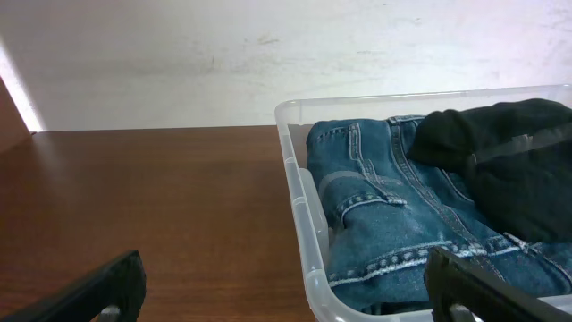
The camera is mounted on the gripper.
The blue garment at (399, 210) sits 0.21 metres from the camera.
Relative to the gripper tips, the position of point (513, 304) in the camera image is lower.
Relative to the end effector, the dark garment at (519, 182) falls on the right.
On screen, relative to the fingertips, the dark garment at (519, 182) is higher.
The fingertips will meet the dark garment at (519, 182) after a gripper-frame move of 0.18 metres right, 0.04 metres down and 0.12 metres forward.
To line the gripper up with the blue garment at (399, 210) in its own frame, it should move 0.08 metres right and 0.05 metres down.
